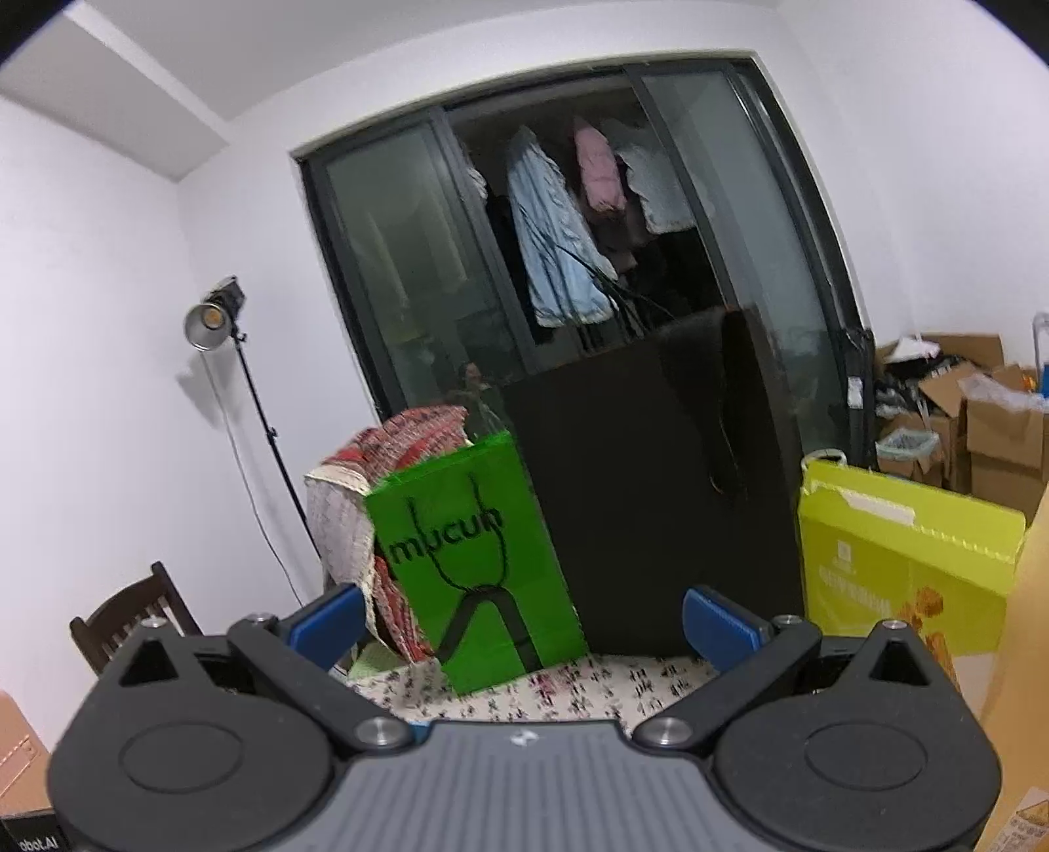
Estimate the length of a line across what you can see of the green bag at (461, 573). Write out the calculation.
Physical size: about 17.6 cm
Edges: (405, 594), (548, 541)
Size in the image = sqrt((548 - 405)^2 + (594 - 541)^2) = 153 px
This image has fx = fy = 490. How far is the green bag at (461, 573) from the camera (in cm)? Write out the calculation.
Depth = focal length * physical size / size in the image = 490 * 17.6 / 153 = 56.4 cm
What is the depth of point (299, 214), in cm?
171.5
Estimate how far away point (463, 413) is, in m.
1.27
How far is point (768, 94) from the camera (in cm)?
177.2
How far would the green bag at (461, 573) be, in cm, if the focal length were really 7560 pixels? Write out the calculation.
Depth = focal length * physical size / size in the image = 7560 * 17.6 / 153 = 869.6 cm
